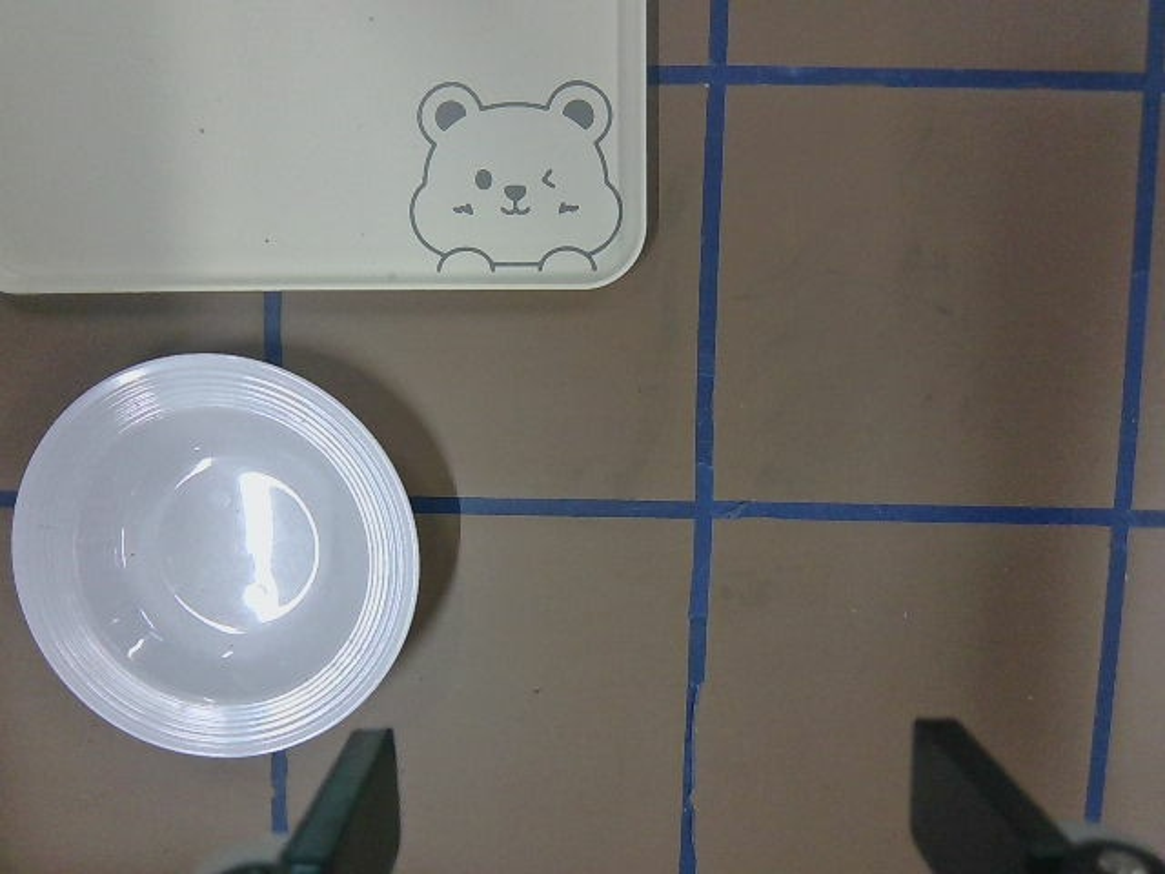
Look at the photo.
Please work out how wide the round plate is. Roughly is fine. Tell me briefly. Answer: Maybe 9 inches.
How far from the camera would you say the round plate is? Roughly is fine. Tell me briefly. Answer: 19 inches or so.
